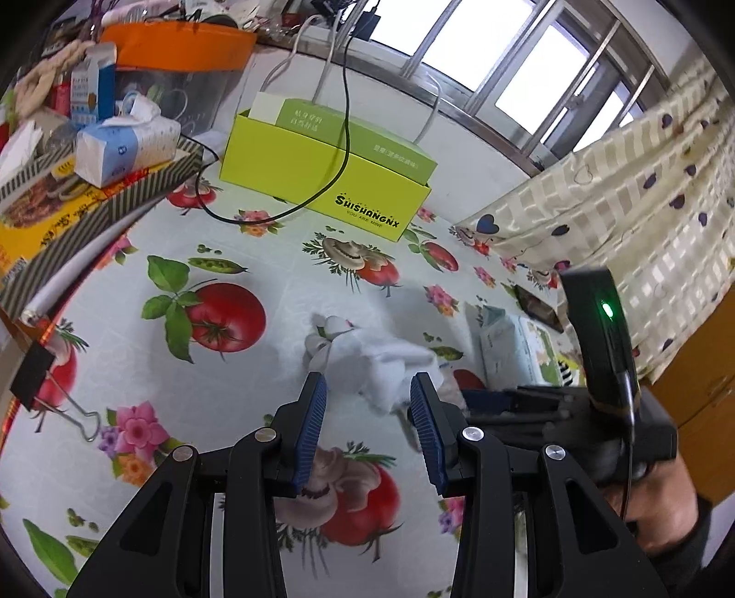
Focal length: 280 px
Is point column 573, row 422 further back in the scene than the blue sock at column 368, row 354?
No
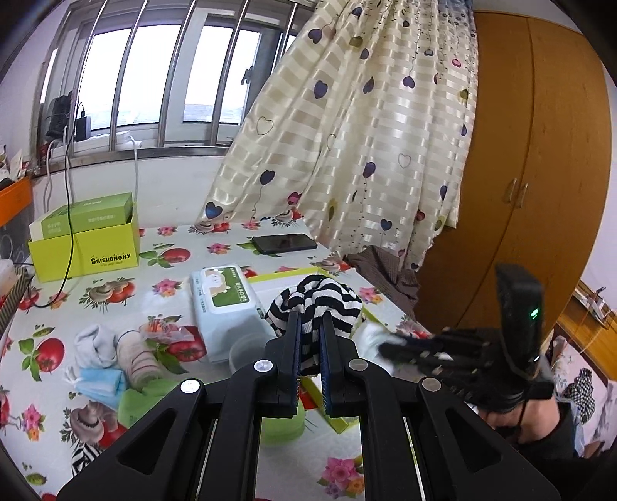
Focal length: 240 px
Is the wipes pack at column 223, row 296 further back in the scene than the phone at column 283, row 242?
No
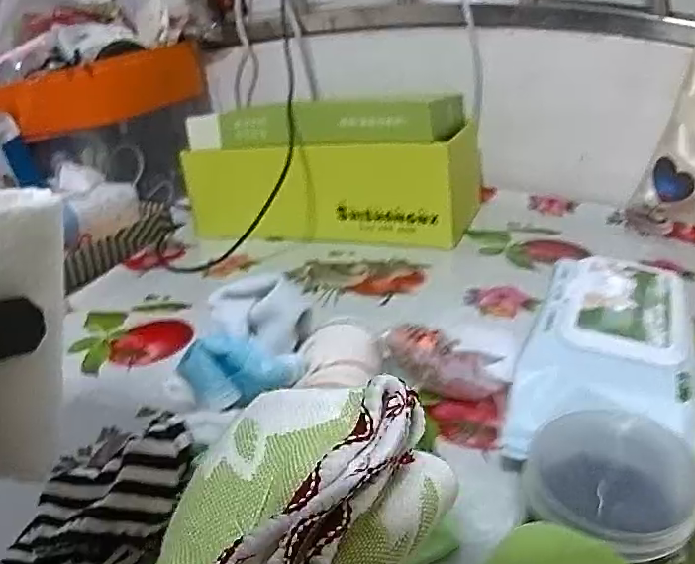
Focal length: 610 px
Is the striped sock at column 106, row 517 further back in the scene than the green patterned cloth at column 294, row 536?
Yes
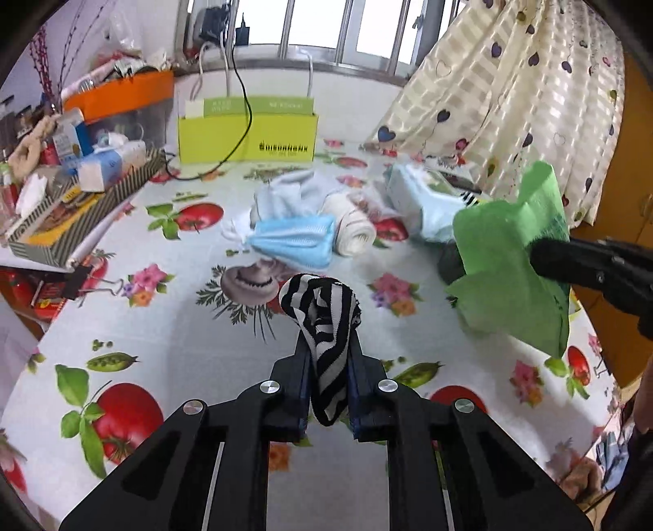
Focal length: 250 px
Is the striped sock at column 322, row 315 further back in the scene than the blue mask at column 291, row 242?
No
